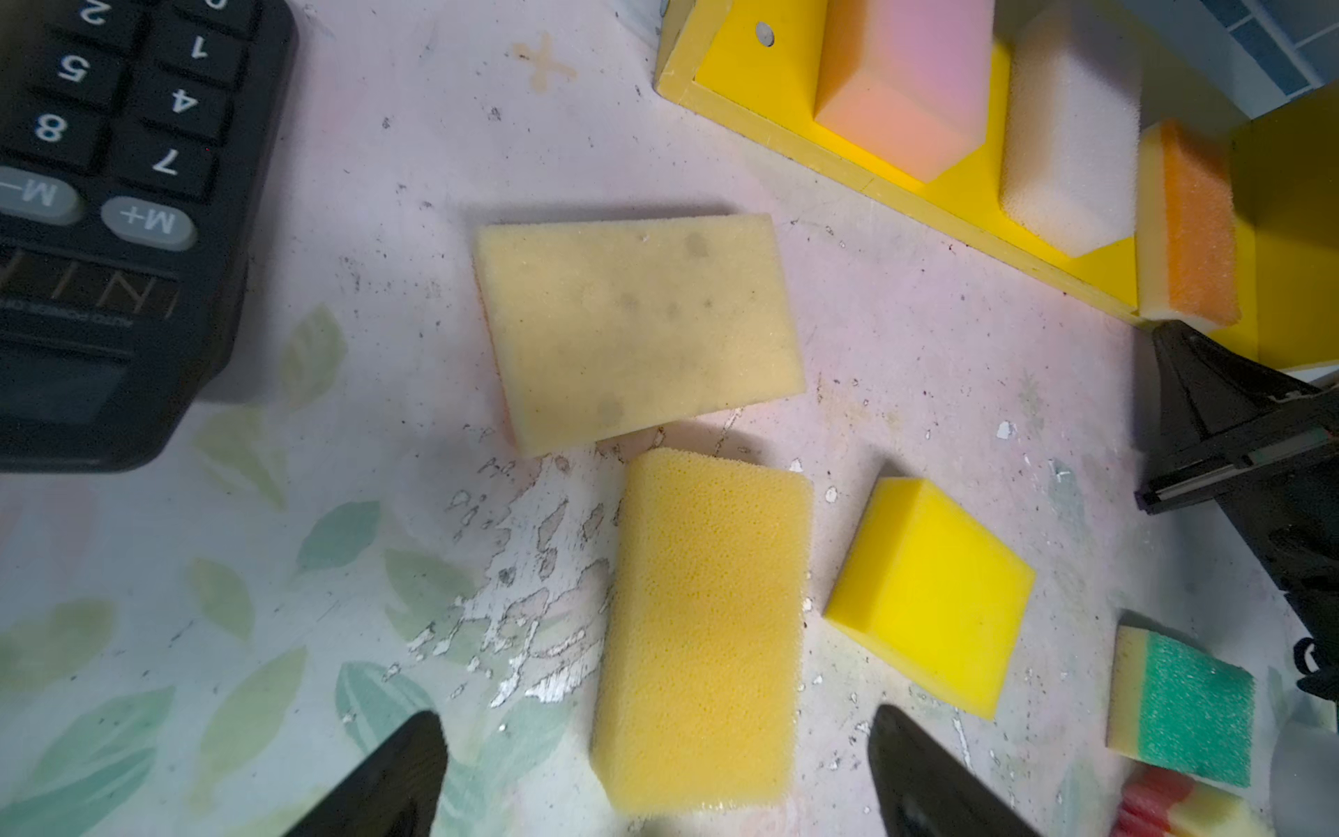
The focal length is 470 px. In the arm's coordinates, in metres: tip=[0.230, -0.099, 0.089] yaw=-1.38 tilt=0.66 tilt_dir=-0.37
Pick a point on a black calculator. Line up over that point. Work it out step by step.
Black calculator: at (141, 88)
Spot straight below the gripper: (557, 626)
Error right in the picture ~ -0.113 m
Error up in the picture ~ 0.141 m
Picture right, in the arm's axes = (cos(yaw), sin(yaw)) = (cos(-1.38), sin(-1.38)) = (0.190, -0.982)
Picture up, in the arm's axes = (-sin(yaw), cos(yaw)) = (0.982, 0.190)
Move = error right * picture right + error up * picture up = -0.113 * (0.190, -0.982) + 0.141 * (0.982, 0.190) = (0.117, 0.138) m
Target = tip + move = (0.230, -0.099) + (0.117, 0.138) = (0.347, 0.039) m
Length of the move = sqrt(0.117**2 + 0.138**2) = 0.181 m
Lined up to begin with (within 0.02 m)? 0.181 >= 0.02, so no
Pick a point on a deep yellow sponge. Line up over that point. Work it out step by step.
Deep yellow sponge: at (694, 710)
Spot straight below the gripper: (557, 626)
Error right in the picture ~ 0.041 m
Error up in the picture ~ -0.024 m
Picture right, in the arm's axes = (cos(yaw), sin(yaw)) = (cos(-1.38), sin(-1.38)) = (0.190, -0.982)
Picture up, in the arm's axes = (-sin(yaw), cos(yaw)) = (0.982, 0.190)
Move = error right * picture right + error up * picture up = 0.041 * (0.190, -0.982) + (-0.024) * (0.982, 0.190) = (-0.016, -0.045) m
Target = tip + move = (0.230, -0.099) + (-0.016, -0.045) = (0.214, -0.144) m
Length of the move = sqrt((-0.016)**2 + (-0.045)**2) = 0.048 m
Lined up to begin with (within 0.02 m)? 0.048 >= 0.02, so no
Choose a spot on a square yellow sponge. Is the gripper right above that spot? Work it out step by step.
Square yellow sponge: at (932, 591)
Spot straight below the gripper: (557, 626)
Error right in the picture ~ 0.156 m
Error up in the picture ~ 0.006 m
Picture right, in the arm's axes = (cos(yaw), sin(yaw)) = (cos(-1.38), sin(-1.38)) = (0.190, -0.982)
Picture up, in the arm's axes = (-sin(yaw), cos(yaw)) = (0.982, 0.190)
Move = error right * picture right + error up * picture up = 0.156 * (0.190, -0.982) + 0.006 * (0.982, 0.190) = (0.036, -0.152) m
Target = tip + move = (0.230, -0.099) + (0.036, -0.152) = (0.266, -0.251) m
Length of the move = sqrt(0.036**2 + (-0.152)**2) = 0.156 m
Lined up (within 0.02 m)? 0.156 >= 0.02, so no
